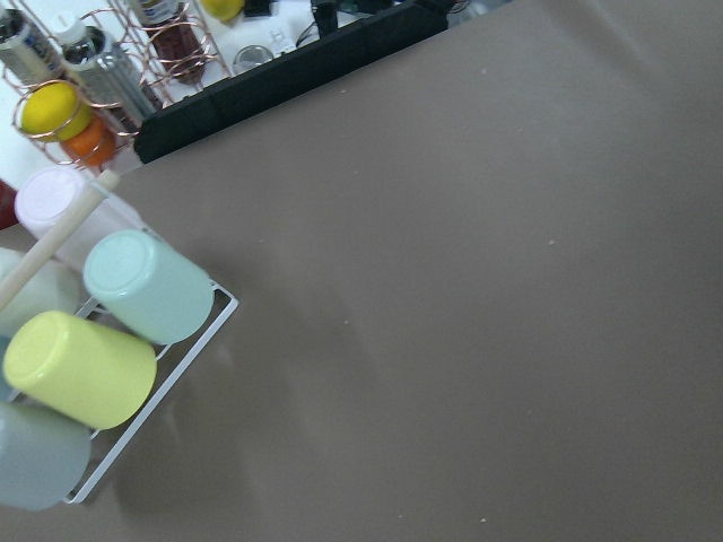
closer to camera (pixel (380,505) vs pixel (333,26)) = Pixel (380,505)
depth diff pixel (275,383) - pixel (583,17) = -115 mm
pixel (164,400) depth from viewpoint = 498 mm
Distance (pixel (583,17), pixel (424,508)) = 559 mm
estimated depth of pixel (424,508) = 436 mm
